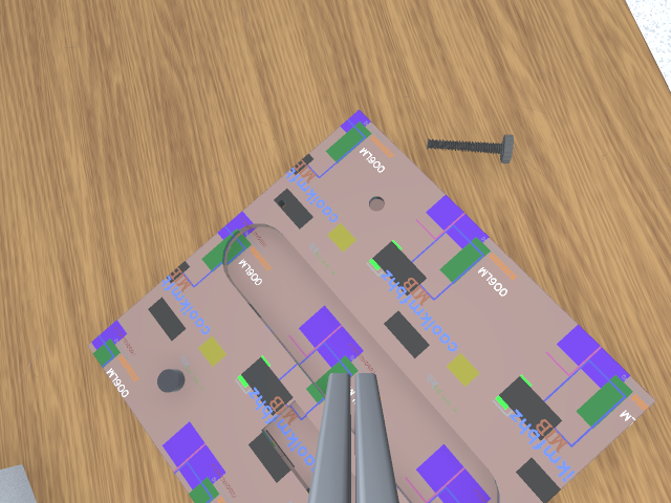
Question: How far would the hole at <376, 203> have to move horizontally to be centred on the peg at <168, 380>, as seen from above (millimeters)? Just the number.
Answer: 136

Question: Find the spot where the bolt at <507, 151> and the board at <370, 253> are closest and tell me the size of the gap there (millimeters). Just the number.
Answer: 10

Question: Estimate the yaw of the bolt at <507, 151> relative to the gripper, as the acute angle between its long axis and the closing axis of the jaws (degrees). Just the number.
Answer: 8

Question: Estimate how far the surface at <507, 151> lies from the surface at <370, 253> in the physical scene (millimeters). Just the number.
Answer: 85

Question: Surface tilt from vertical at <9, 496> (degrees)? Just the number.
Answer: 0

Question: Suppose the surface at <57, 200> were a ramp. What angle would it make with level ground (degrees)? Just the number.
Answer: 0

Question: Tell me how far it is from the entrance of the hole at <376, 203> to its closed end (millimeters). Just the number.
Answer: 4

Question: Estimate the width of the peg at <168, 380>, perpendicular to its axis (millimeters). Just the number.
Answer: 11

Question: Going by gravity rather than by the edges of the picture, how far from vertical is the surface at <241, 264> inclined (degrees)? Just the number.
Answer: 90

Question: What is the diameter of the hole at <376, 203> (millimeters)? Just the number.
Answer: 8

